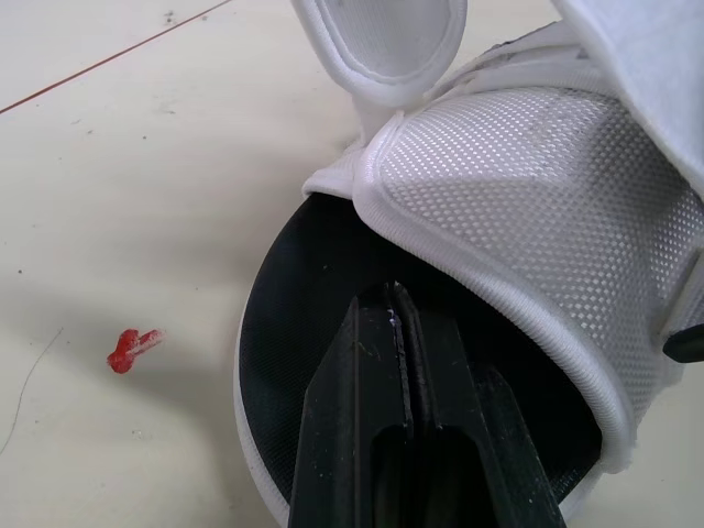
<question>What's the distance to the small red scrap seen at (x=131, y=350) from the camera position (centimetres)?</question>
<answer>11.0 cm.</answer>
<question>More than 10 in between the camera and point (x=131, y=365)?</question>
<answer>No.</answer>
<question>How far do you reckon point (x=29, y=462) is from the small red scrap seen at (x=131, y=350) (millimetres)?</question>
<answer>30 mm.</answer>
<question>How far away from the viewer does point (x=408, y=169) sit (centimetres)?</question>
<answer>8.9 cm.</answer>
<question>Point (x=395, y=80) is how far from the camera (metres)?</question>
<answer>0.101 m.</answer>
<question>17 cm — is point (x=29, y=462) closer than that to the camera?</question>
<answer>Yes.</answer>
